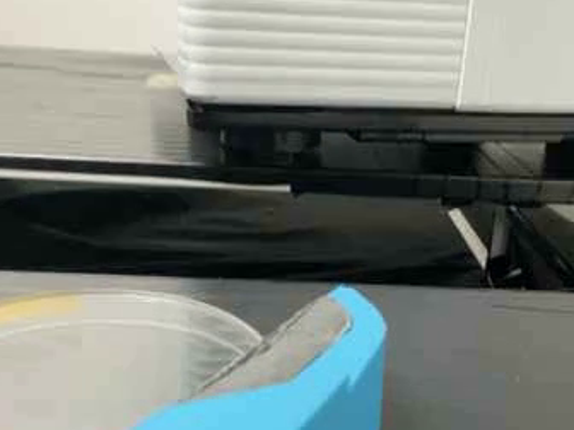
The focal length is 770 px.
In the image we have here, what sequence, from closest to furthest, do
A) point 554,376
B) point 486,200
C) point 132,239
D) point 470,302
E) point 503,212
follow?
point 554,376
point 470,302
point 486,200
point 503,212
point 132,239

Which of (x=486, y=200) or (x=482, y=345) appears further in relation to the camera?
(x=486, y=200)

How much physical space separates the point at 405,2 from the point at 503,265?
40.9 centimetres

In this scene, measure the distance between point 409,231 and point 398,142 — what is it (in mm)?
405

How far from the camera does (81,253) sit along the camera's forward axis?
78.3 cm

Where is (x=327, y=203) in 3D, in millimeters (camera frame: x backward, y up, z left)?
(-913, 13, -48)

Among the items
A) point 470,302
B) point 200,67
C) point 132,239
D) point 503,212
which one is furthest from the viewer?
point 132,239

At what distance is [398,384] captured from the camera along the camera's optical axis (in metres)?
0.181

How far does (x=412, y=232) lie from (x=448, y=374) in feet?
2.124

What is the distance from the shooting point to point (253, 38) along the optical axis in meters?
0.333

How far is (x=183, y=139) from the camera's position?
1.590 feet

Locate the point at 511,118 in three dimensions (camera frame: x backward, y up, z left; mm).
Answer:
(-372, 47, -109)

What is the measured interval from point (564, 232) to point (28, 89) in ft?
1.517

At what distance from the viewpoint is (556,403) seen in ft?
0.572

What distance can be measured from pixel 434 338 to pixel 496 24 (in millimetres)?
189

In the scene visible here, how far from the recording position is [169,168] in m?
0.416

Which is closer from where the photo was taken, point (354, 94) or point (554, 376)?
point (554, 376)

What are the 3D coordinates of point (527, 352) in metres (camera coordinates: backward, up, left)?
(-0.200, -0.036, -0.063)

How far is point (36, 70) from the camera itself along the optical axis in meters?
0.818

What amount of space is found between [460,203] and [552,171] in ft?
0.179

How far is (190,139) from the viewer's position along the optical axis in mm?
484

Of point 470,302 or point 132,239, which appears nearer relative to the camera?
point 470,302

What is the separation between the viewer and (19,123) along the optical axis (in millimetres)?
510
